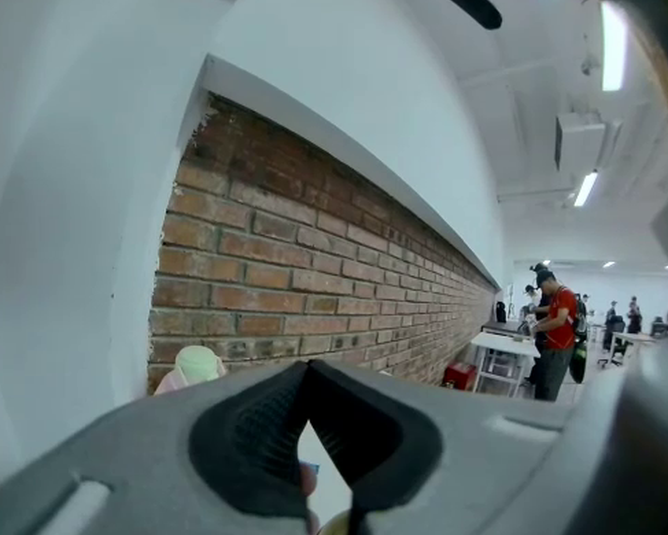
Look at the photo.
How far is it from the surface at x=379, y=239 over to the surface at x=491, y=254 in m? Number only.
2.246

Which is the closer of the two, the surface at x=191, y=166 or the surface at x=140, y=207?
surface at x=140, y=207

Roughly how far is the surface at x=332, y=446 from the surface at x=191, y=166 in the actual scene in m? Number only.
0.468

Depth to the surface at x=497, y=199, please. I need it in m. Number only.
2.832

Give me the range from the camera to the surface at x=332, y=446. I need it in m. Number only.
0.085

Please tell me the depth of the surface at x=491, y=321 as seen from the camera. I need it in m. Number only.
3.837

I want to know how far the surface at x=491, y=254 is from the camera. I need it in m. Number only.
2.203

